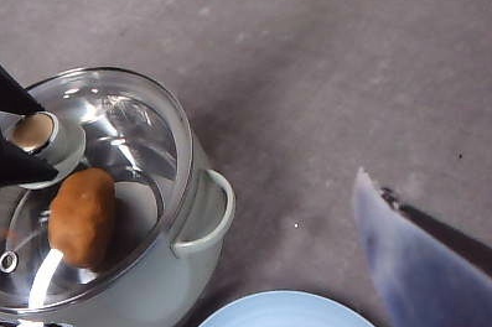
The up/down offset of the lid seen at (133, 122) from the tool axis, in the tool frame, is 156 mm down.
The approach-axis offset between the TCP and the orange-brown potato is 307 mm.
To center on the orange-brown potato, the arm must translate left.
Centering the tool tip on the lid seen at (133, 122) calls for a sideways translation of 31 mm to the left.
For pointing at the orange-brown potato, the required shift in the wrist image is down.
